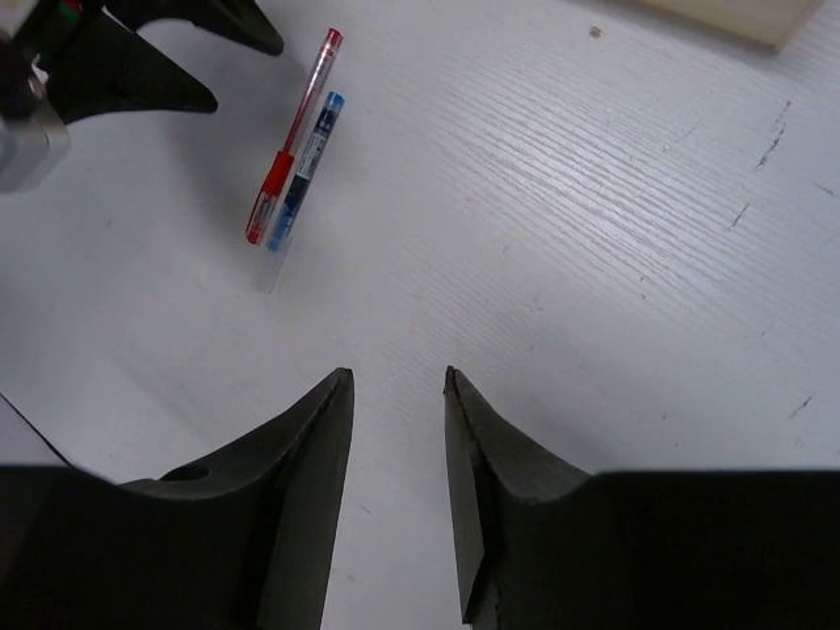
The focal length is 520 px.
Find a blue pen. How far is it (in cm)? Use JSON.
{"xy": [278, 243], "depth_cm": 35.6}
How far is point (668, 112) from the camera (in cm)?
27.4
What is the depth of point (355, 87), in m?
0.332
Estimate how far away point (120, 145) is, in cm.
39.9
